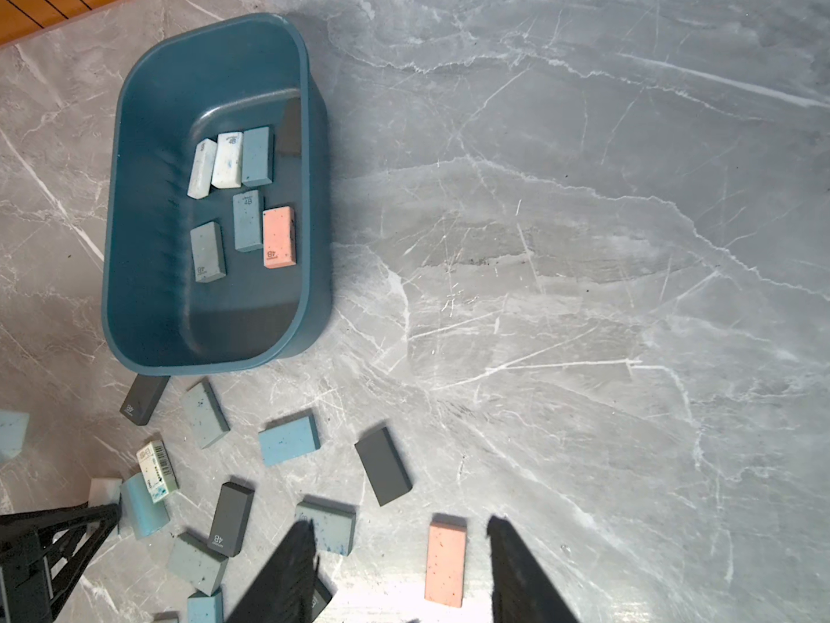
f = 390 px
Horizontally, the black eraser @ [377, 452] is offset from the gripper to the left.
The distance between the lens and the black eraser @ [377, 452] is 280 mm.
The up/down move of the end effector in its own frame that lines it up with the pink eraser @ [277, 218] is 14 mm up.
Relative to the gripper, the pink eraser @ [277, 218] is on the left.
To center on the grey eraser @ [234, 503], the arm must translate left.
The grey eraser @ [234, 503] appears at a camera distance of 300 mm.
